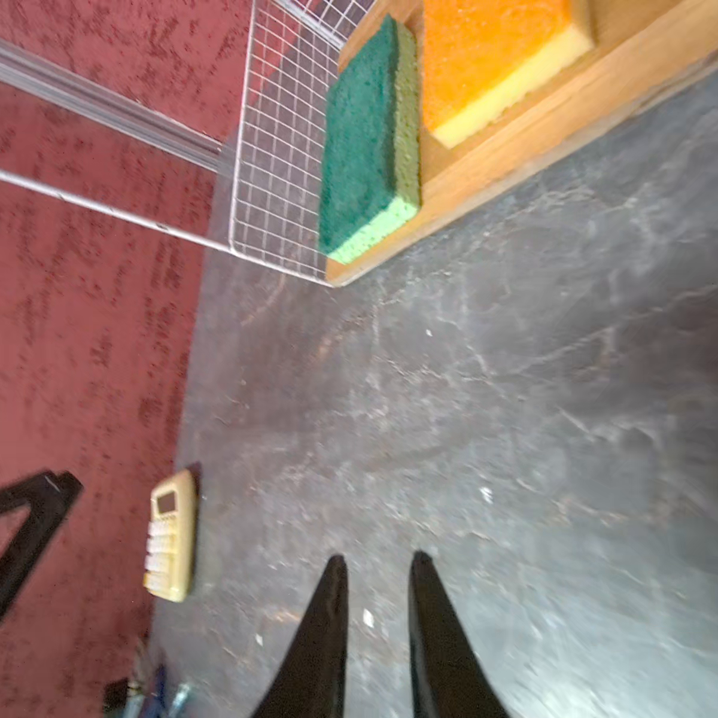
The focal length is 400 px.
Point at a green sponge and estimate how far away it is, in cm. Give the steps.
Position in the image: (370, 192)
Edges: (369, 40), (369, 248)
Size in the image = 248 − 40 = 208 px
True size ≈ 12.1 cm
Depth = focal length × true size / size in the image = 400 × 12.1 / 208 = 23.3 cm
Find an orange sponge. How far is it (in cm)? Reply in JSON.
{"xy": [497, 46], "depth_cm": 15.8}
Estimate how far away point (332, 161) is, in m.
0.256
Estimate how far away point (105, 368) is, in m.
0.603
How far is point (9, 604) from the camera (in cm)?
18.6
